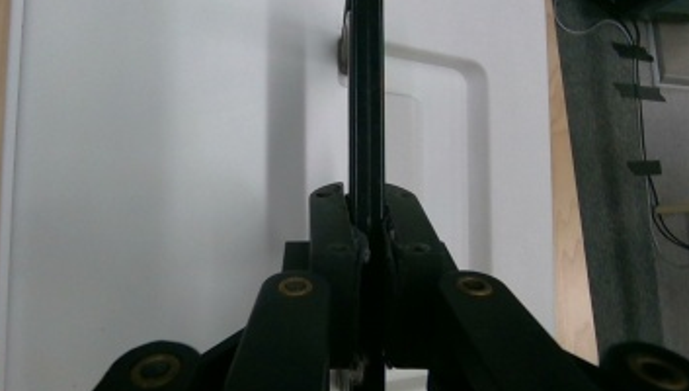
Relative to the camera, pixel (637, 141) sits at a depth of one hundred forty centimetres.
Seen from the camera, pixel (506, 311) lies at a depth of seven centimetres.
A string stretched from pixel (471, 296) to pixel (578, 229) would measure forty-two centimetres.
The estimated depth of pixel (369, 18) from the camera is ten centimetres.
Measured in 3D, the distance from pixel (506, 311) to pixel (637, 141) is one hundred sixty-three centimetres.
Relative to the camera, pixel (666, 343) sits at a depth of one hundred thirty-five centimetres.
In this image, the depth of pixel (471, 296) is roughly seven centimetres.
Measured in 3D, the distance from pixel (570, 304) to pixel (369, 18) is forty-one centimetres.
